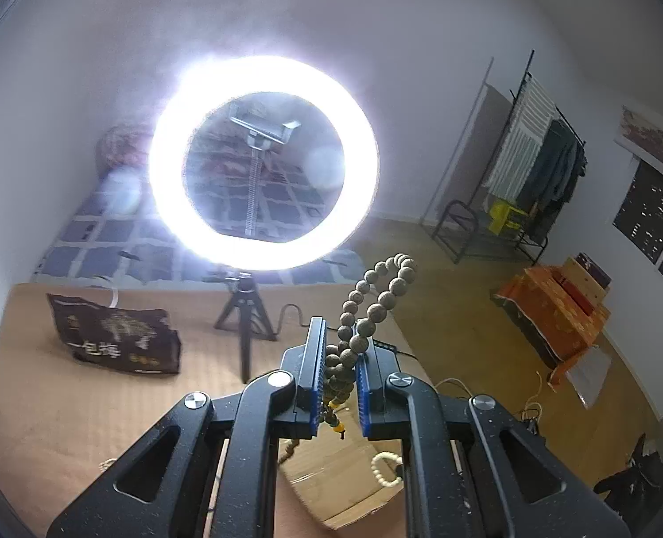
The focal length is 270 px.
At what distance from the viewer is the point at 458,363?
106.1 centimetres

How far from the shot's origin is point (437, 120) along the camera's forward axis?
161.2cm

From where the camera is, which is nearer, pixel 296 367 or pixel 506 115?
pixel 296 367

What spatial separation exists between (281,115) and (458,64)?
190.4 cm

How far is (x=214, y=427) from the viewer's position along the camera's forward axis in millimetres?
65

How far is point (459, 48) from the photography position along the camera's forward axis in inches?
49.38

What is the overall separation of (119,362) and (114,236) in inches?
17.91

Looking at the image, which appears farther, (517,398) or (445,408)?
(517,398)

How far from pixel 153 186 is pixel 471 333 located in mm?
1420

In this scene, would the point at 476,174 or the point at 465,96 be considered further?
the point at 476,174

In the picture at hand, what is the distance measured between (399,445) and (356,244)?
134.3cm

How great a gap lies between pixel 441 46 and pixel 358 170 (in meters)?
1.774

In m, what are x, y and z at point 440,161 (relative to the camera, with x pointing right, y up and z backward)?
(0.830, 0.822, -1.859)

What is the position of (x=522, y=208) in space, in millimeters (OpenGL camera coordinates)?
(1675, 519, -1927)

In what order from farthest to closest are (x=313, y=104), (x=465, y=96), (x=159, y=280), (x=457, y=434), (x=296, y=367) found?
(x=465, y=96)
(x=159, y=280)
(x=313, y=104)
(x=296, y=367)
(x=457, y=434)

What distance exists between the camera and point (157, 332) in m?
0.342

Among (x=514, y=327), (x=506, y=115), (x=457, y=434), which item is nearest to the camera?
(x=457, y=434)

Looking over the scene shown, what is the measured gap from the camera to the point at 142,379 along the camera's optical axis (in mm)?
360

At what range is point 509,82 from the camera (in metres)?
1.489

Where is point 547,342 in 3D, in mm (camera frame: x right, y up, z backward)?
(1273, -456, -1203)

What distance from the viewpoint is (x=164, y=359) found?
0.360 metres

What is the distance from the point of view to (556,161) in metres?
1.456

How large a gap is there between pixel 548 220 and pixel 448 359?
181.8cm
